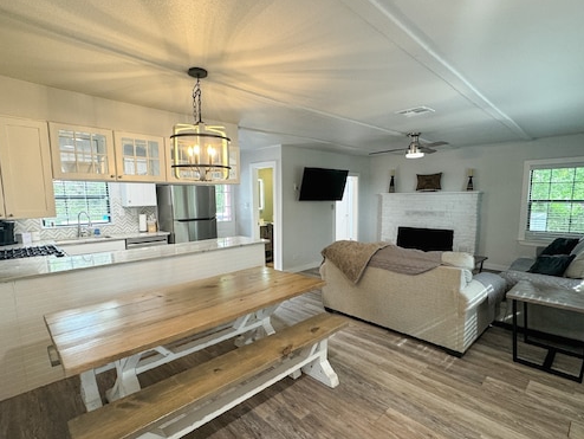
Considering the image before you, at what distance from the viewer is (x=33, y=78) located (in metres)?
2.45

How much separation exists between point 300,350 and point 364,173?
560 centimetres

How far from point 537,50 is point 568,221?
4.31 meters

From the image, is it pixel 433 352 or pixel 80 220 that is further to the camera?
pixel 80 220

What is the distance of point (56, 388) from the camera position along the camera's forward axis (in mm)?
2310

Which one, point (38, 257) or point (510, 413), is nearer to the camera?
point (510, 413)

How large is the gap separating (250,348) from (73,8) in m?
2.14

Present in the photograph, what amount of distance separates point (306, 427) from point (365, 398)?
1.71ft

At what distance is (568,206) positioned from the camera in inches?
194

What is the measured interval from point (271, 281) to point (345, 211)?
5.12m

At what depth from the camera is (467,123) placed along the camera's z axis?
400 cm

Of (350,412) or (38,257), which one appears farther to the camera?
(38,257)

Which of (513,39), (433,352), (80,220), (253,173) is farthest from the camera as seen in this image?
(253,173)

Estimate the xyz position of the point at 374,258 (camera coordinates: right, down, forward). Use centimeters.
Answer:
(85, 41, 309)

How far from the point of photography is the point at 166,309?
1959 mm

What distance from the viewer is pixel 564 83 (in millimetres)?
2597

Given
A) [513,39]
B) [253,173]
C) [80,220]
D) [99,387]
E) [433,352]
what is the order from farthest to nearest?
1. [253,173]
2. [80,220]
3. [433,352]
4. [99,387]
5. [513,39]

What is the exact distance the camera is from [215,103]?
10.2 feet

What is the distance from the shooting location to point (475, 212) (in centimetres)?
565

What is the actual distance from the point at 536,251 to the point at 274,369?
514 cm

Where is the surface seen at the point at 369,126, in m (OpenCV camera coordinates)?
(1.04, -1.24, 4.09)

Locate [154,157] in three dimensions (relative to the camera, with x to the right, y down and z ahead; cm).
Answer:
(-146, -64, 325)

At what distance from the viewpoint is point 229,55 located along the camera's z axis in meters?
2.05
